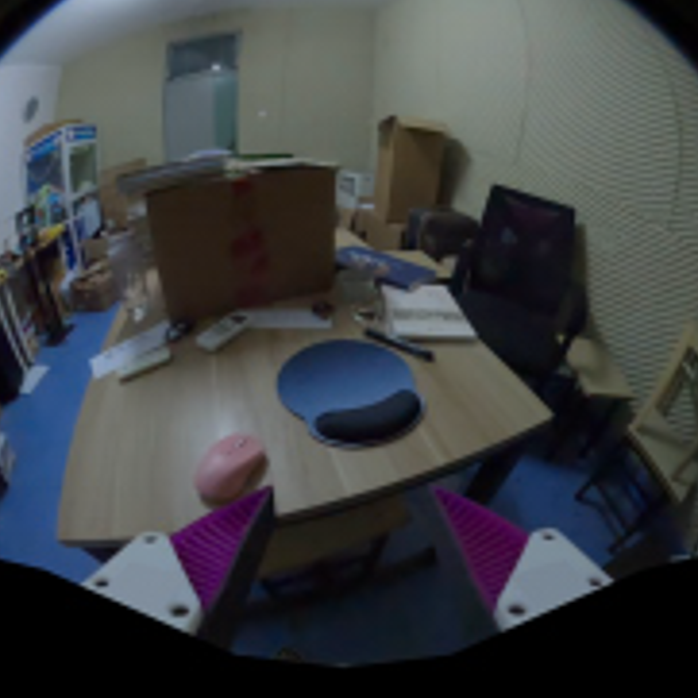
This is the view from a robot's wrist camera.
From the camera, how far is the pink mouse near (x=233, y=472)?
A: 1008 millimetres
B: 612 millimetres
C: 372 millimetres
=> C
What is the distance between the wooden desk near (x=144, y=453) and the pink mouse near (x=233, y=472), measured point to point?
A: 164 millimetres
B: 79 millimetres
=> A
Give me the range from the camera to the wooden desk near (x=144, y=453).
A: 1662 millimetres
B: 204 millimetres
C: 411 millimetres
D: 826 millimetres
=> C
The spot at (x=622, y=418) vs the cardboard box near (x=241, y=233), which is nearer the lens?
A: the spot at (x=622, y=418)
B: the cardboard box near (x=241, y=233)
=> B
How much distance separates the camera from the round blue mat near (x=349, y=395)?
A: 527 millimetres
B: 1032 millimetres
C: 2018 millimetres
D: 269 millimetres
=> A
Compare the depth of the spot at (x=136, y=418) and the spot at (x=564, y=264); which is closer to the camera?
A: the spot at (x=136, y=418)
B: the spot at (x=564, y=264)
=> A
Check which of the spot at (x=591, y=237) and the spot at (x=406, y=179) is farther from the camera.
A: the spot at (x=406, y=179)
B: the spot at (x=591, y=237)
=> A
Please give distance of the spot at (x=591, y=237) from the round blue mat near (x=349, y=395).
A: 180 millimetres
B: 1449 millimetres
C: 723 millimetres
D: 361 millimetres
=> B
